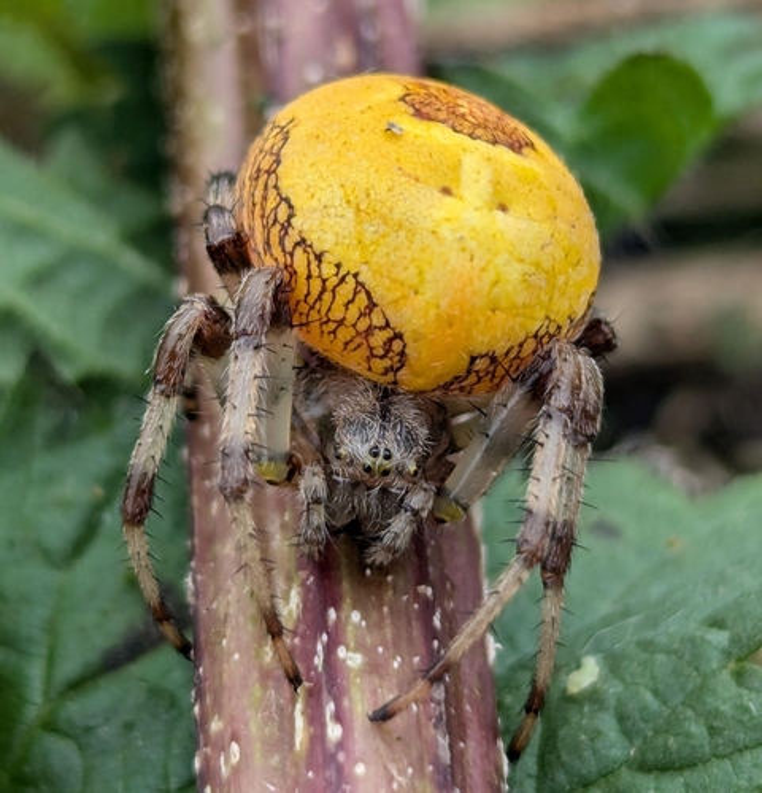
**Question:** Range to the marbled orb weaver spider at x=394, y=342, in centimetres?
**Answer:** From the viewpoint of this photo, the marbled orb weaver spider at x=394, y=342 is 6 cm away.

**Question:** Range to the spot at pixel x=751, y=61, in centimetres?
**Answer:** From the viewpoint of this photo, the spot at pixel x=751, y=61 is 8 cm away.

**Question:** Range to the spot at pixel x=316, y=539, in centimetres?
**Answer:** From the viewpoint of this photo, the spot at pixel x=316, y=539 is 6 cm away.

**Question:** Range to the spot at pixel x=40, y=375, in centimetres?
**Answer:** From the viewpoint of this photo, the spot at pixel x=40, y=375 is 7 cm away.

